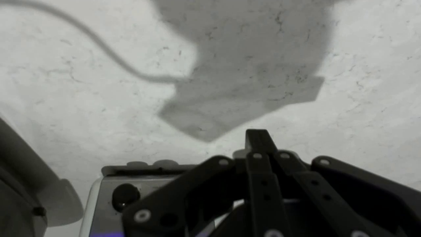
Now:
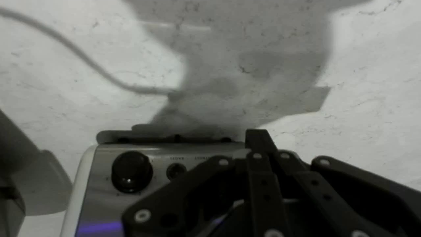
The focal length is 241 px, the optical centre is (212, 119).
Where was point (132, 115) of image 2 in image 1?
[127, 155]
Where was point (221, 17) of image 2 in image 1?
[181, 104]
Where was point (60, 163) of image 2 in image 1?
[74, 187]
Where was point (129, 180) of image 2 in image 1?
[123, 204]
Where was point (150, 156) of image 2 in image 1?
[138, 187]
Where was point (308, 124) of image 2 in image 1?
hidden
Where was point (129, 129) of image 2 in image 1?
[126, 164]
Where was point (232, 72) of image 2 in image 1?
[193, 130]
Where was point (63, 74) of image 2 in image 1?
[82, 134]
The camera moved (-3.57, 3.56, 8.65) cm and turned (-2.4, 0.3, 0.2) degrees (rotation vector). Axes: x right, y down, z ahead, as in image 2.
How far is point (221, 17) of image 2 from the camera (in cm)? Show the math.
In image 1: (181, 104)
Lens distortion: small
Corrected for the turn = (181, 104) rotated by (2.4, -0.3, -0.2) degrees = (180, 94)
Disparity in y = 94 - 17 = 77 px
Pixels from centre = 94 - 119 = -25 px
Depth = (focal length * move down - pixels from centre * move ahead) / disparity = (241 * 3.56 - (-25) * 8.65) / 77 = (857.96 - (-216.25)) / 77 = 1074.21 / 77 = 14.0 cm
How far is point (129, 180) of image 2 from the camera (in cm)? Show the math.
In image 1: (123, 204)
Lens distortion: small
Corrected for the turn = (123, 204) rotated by (2.4, -0.3, -0.2) degrees = (123, 193)
Disparity in y = 193 - 180 = 13 px
Pixels from centre = 193 - 119 = 74 px
Depth = (focal length * move down - pixels from centre * move ahead) / disparity = (241 * 3.56 - 74 * 8.65) / 13 = (857.96 - 640.1) / 13 = 217.86 / 13 = 16.8 cm
